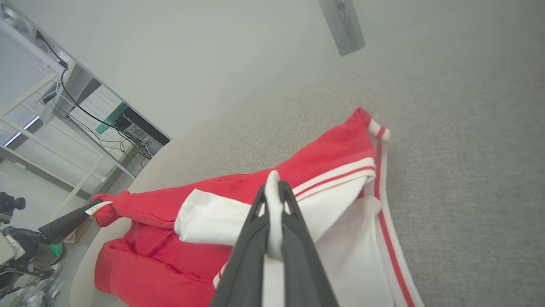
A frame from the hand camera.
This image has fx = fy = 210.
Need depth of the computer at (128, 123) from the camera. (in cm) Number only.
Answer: 145.0
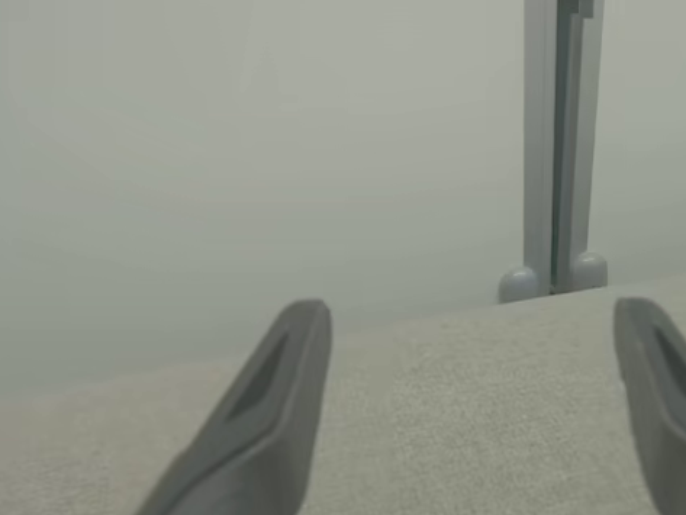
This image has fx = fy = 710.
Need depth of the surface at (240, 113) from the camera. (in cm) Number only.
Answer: 59.1
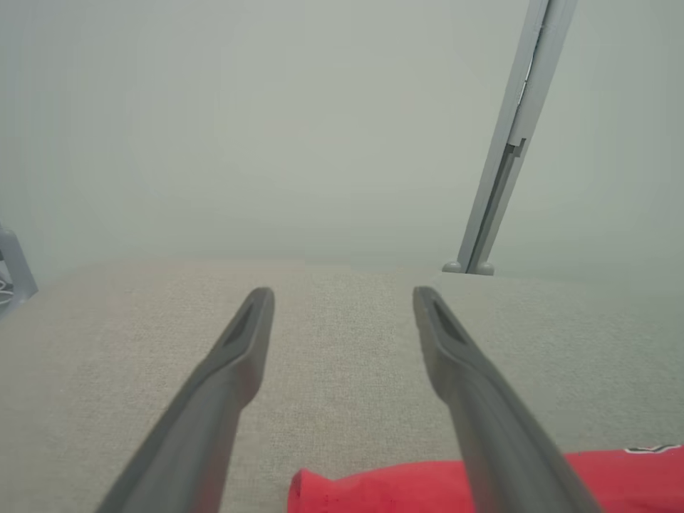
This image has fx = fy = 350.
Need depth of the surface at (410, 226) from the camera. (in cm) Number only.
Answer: 71.5
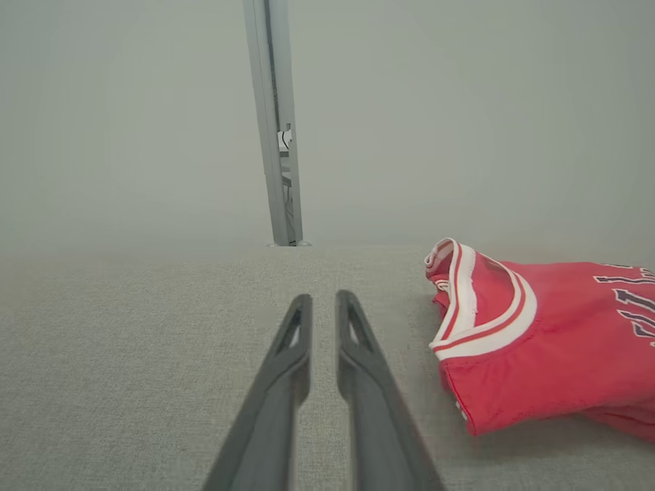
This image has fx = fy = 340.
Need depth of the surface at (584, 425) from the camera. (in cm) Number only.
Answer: 22.1
